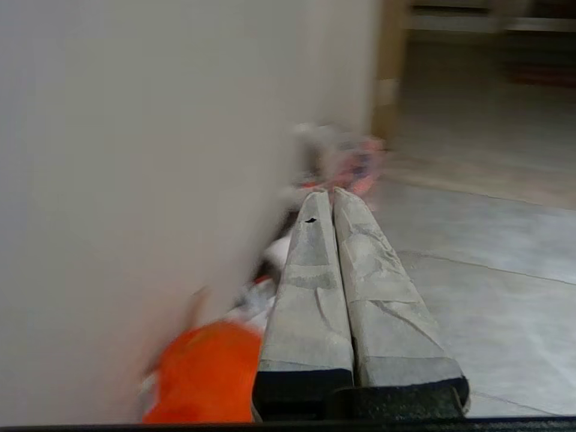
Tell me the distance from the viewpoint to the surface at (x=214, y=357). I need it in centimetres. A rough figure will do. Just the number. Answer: 61
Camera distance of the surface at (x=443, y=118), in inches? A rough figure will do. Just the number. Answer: 74
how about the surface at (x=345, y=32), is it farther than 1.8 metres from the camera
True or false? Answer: false
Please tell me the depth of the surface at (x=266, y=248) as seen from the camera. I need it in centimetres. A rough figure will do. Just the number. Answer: 115
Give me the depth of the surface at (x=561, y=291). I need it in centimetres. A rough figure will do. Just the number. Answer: 104
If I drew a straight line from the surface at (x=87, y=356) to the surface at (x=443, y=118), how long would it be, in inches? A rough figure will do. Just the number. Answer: 71
